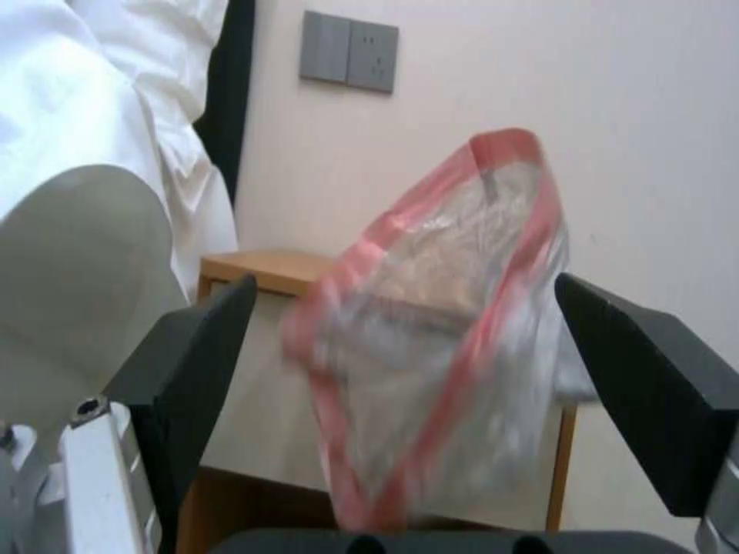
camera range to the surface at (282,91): 694 mm
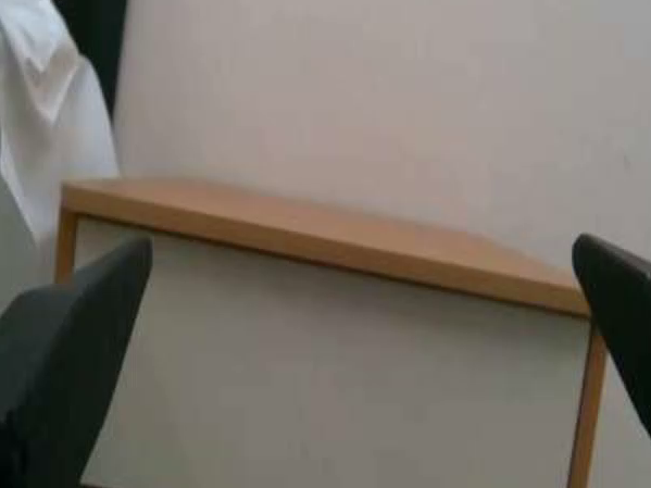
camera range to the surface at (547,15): 679 mm
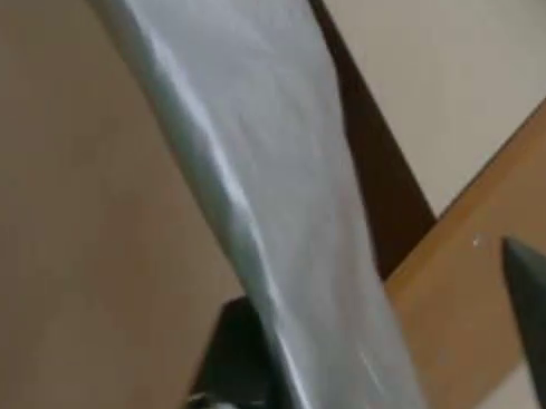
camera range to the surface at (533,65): 324 mm
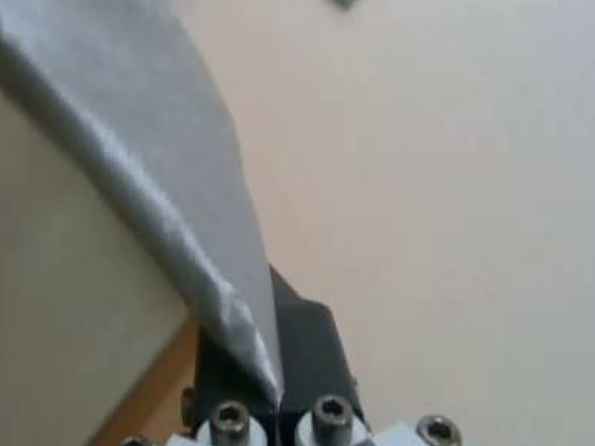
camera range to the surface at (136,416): 196 mm
